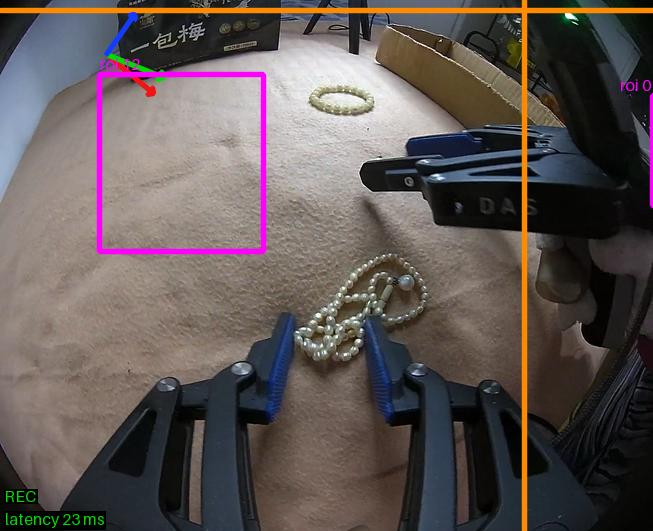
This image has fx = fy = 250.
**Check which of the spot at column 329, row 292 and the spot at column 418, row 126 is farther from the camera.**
The spot at column 418, row 126 is further away.

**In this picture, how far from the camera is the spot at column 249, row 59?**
241mm, roughly.

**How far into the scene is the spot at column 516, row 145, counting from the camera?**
Roughly 105mm from the viewpoint.

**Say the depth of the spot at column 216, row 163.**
Roughly 152mm.

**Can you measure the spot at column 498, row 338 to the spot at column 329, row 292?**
Close to 112mm.

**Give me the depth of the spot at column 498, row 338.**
Somewhere near 125mm.

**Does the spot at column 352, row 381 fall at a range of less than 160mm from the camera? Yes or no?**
Yes.

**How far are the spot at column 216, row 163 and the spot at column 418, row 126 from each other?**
178mm or so.

